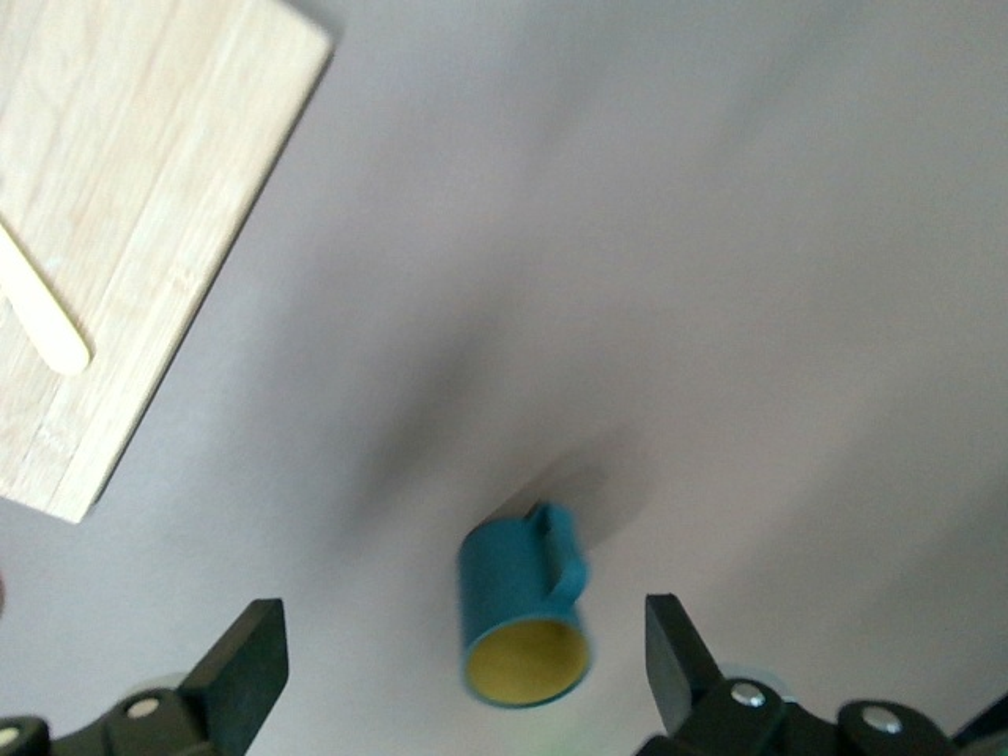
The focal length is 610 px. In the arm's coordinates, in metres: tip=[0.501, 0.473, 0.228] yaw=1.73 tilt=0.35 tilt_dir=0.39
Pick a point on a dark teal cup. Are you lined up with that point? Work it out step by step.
Dark teal cup: at (523, 570)
Going straight down, the gripper lands at: (453, 313)
Offset right in the picture ≈ 0.035 m
Offset up in the picture ≈ -0.152 m
Picture right, in the arm's axes = (cos(yaw), sin(yaw)) = (cos(1.73), sin(1.73)) = (-0.159, 0.987)
Picture up, in the arm's axes = (-sin(yaw), cos(yaw)) = (-0.987, -0.159)
Move = offset right * picture right + offset up * picture up = 0.035 * (-0.159, 0.987) + (-0.152) * (-0.987, -0.159) = (0.144, 0.059) m
New position = tip + move = (0.501, 0.473) + (0.144, 0.059) = (0.645, 0.532) m
Distance to move = sqrt(0.144^2 + 0.059^2) = 0.156 m
Lined up (within 0.02 m)? 0.156 >= 0.02, so no
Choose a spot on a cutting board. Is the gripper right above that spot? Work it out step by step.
Cutting board: at (148, 111)
Going straight down, the gripper lands at: (453, 313)
Offset right in the picture ≈ -0.139 m
Offset up in the picture ≈ 0.117 m
Picture right, in the arm's axes = (cos(yaw), sin(yaw)) = (cos(1.73), sin(1.73)) = (-0.159, 0.987)
Picture up, in the arm's axes = (-sin(yaw), cos(yaw)) = (-0.987, -0.159)
Move = offset right * picture right + offset up * picture up = -0.139 * (-0.159, 0.987) + 0.117 * (-0.987, -0.159) = (-0.093, -0.156) m
New position = tip + move = (0.501, 0.473) + (-0.093, -0.156) = (0.408, 0.317) m
Distance to move = sqrt((-0.093)^2 + (-0.156)^2) = 0.182 m
Lined up (within 0.02 m)? 0.182 >= 0.02, so no
